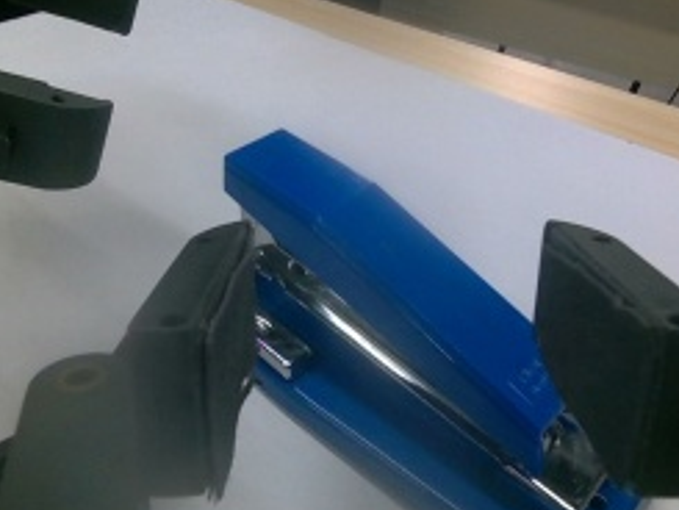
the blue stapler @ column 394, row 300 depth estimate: 0.142 m
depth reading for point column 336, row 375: 0.166 m
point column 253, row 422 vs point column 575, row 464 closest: point column 575, row 464
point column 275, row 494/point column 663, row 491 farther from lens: point column 275, row 494
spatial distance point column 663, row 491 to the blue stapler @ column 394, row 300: 0.080 m
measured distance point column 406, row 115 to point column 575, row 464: 0.206 m
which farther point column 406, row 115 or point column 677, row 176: point column 406, row 115
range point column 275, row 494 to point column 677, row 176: 0.217 m
